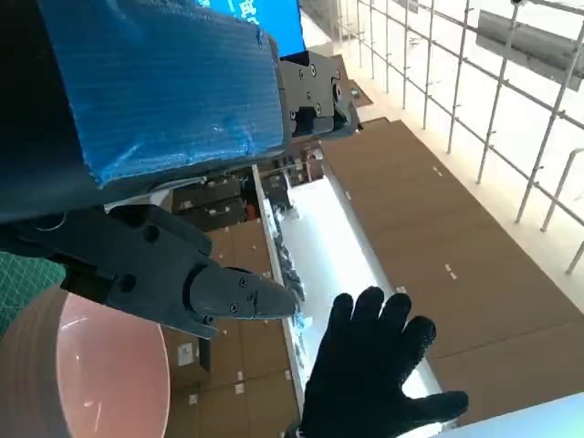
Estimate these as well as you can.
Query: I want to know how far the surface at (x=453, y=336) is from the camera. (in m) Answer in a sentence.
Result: In camera coordinates, the surface at (x=453, y=336) has a depth of 1.93 m.
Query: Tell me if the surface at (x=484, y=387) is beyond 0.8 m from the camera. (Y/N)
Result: Y
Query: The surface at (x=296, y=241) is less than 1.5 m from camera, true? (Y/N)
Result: N
